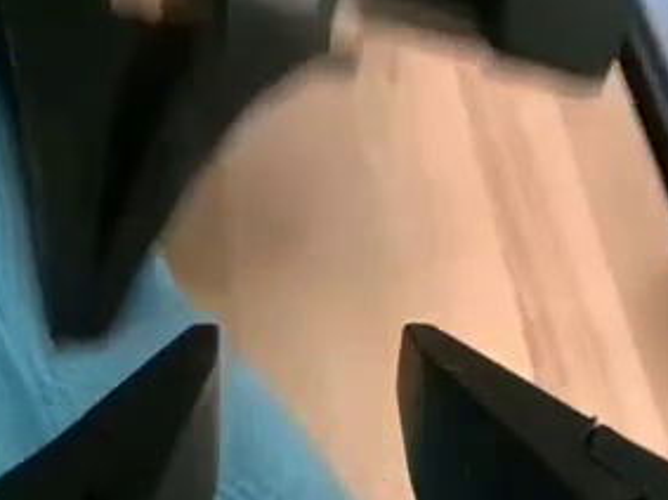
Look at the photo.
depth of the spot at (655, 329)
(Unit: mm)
I'd say 274 millimetres.

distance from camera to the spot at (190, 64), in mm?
Maybe 146 millimetres.

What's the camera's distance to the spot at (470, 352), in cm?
Somewhere near 9.7 centimetres.

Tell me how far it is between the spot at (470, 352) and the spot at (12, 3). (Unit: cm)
Around 9.6 centimetres, point to point.

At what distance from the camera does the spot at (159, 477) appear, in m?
0.066 metres, roughly.

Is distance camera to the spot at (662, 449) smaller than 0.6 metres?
Yep.

